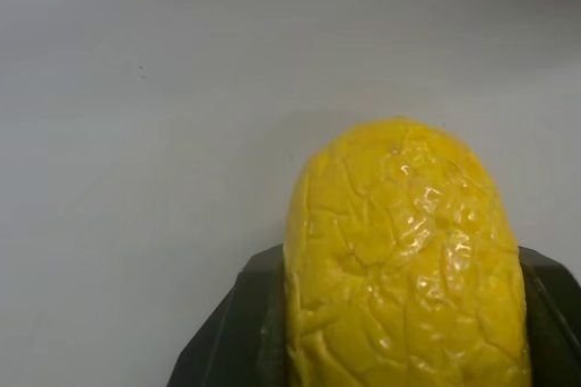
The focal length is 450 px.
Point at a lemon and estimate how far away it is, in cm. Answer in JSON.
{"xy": [408, 345], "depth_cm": 6.2}
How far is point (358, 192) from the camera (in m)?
0.07
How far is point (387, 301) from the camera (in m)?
0.07
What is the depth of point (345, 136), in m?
0.08
